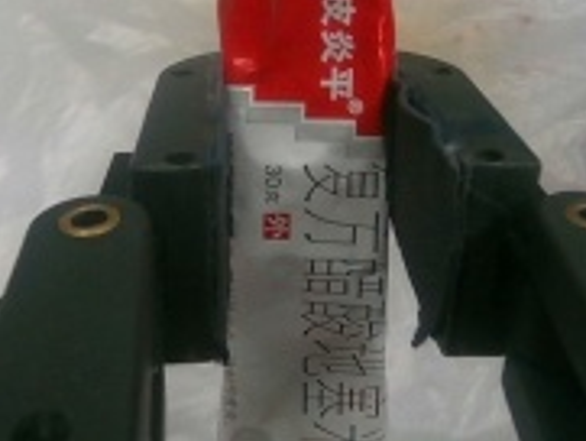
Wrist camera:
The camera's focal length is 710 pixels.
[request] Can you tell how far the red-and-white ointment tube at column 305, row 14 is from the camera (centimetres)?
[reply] 9.4 centimeters.
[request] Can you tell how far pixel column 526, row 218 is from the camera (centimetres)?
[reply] 8.0 centimeters.
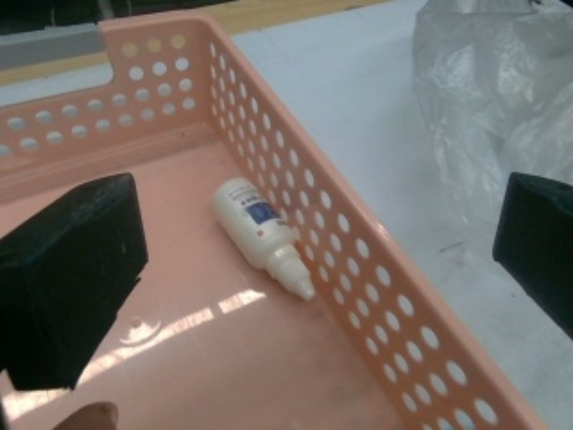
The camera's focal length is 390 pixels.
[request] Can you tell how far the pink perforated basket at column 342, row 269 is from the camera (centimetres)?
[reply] 18.9 centimeters.
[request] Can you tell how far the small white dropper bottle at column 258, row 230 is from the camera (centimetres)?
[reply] 21.5 centimeters.
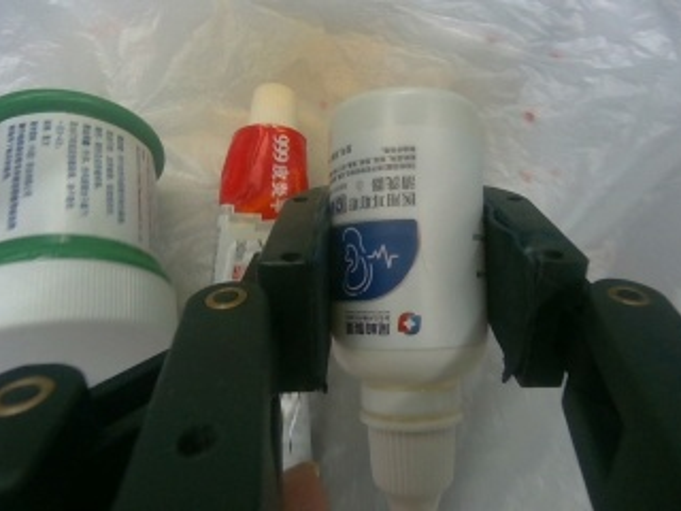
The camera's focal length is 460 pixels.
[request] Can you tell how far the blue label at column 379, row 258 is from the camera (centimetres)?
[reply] 8.5 centimeters.
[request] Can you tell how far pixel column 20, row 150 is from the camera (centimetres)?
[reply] 9.9 centimeters.
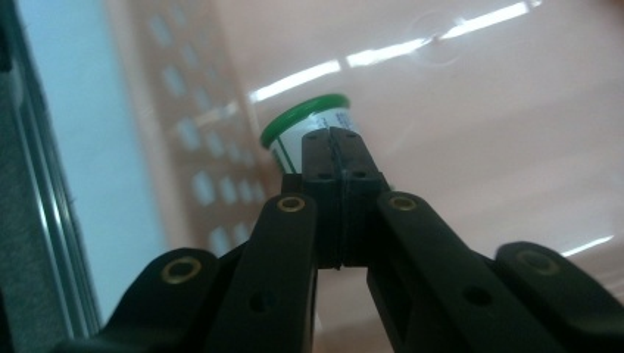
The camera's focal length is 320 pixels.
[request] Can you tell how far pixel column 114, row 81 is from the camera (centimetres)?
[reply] 16.2 centimeters.
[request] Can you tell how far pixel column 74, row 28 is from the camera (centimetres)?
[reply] 16.4 centimeters.
